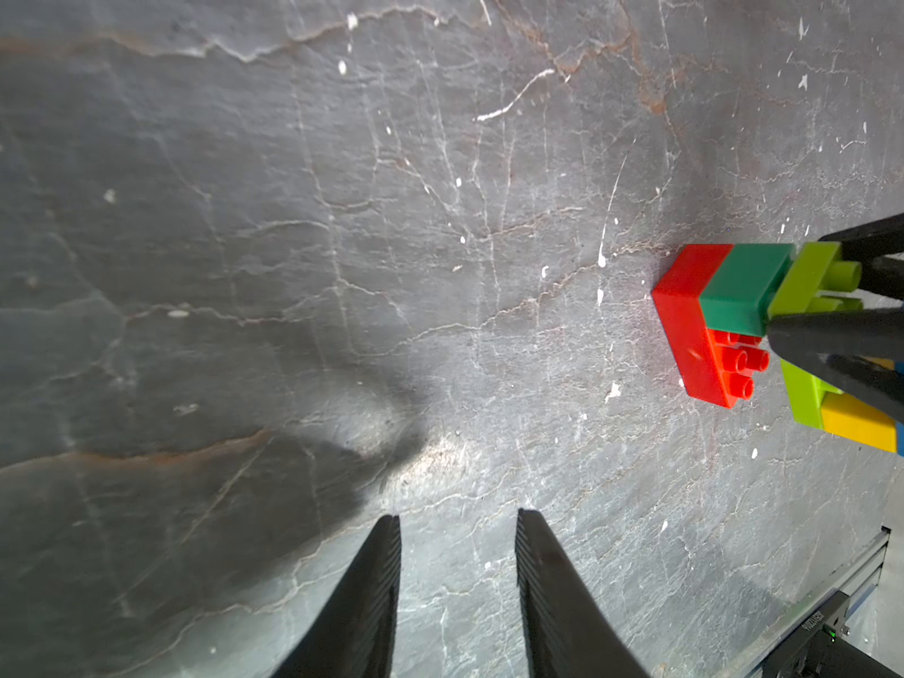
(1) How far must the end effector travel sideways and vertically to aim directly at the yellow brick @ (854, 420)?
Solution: right: 139 mm, up: 0 mm
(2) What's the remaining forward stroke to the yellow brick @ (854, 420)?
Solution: 43 mm
